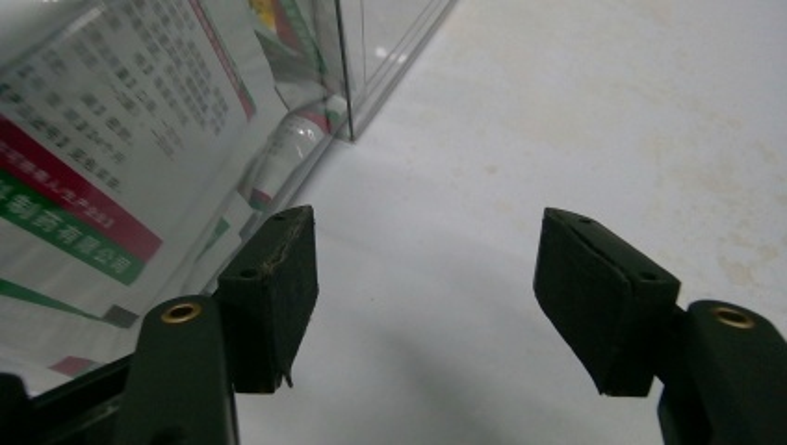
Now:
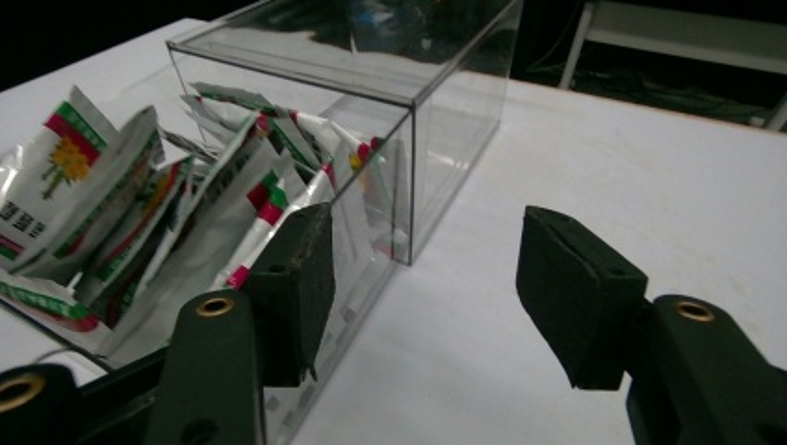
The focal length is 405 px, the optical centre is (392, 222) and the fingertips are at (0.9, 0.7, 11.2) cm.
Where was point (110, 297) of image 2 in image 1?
out of view
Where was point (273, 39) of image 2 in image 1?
out of view
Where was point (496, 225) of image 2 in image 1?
[467, 91]
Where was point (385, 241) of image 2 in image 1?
[316, 110]
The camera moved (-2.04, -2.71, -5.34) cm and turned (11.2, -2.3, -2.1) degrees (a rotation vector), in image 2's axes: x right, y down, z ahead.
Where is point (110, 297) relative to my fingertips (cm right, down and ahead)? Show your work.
Match in image 1: out of view, so can't triangulate
Depth by eye ≈ 15.1 cm
Right of the camera = (x - centre x) × depth / focal length = (110 - 392) × 15.1 / 405 = -10.5 cm
Down from the camera = (y - centre y) × depth / focal length = (297 - 222) × 15.1 / 405 = 2.8 cm
Offset = (right, down, depth) - fingertips = (-10.5, 2.8, 15.1) - (0.9, 0.7, 11.2) = (-11.4, 2.1, 3.9) cm
Would closing now pinch that exact spot? no
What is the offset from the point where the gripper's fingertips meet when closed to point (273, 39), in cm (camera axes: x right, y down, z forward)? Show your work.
Match in image 1: out of view, so can't triangulate
Depth by eye ≈ 28.8 cm
Right of the camera = (x - centre x) × depth / focal length = (273 - 392) × 28.8 / 405 = -8.5 cm
Down from the camera = (y - centre y) × depth / focal length = (39 - 222) × 28.8 / 405 = -13.0 cm
Offset = (right, down, depth) - fingertips = (-8.5, -13.0, 28.8) - (0.9, 0.7, 11.2) = (-9.4, -13.7, 17.6) cm
Would closing now pinch that exact spot? no
